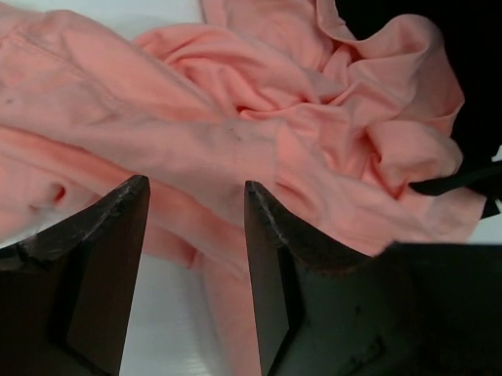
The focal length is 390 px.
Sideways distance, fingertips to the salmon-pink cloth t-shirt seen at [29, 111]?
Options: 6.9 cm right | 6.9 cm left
6.9 cm left
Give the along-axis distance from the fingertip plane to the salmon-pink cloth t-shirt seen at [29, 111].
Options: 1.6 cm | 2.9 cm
2.9 cm
